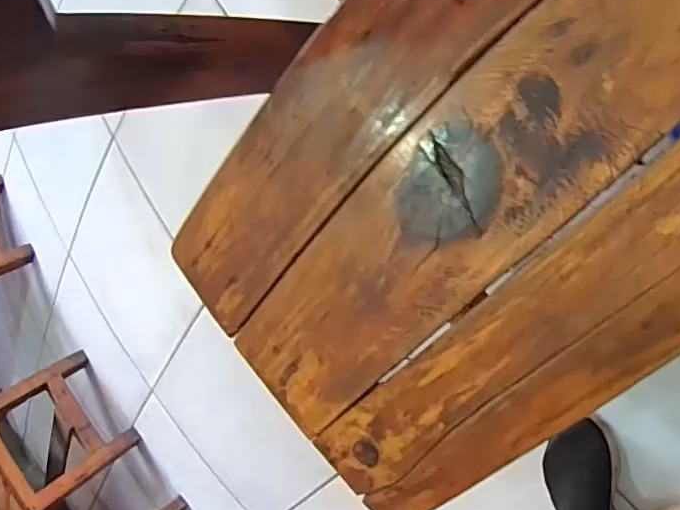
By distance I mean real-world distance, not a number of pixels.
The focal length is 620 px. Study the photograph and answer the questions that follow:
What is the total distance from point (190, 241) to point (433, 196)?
0.798ft

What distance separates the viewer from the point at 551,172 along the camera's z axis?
0.33 metres

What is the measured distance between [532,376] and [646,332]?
8.1 cm

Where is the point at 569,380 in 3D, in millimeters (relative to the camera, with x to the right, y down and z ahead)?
(139, 79, 357)

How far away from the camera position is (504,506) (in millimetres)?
882

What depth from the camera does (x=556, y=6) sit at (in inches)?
11.99

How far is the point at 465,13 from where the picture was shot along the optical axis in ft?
1.10

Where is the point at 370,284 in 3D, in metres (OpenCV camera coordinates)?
(0.021, 0.020, 0.423)

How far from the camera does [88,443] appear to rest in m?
1.44

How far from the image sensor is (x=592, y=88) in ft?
1.00

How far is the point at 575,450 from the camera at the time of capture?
30.57 inches

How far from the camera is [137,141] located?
2.62 meters

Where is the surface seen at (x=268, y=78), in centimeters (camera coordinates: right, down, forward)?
(-5.9, -12.7, 44.6)

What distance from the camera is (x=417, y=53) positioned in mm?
361
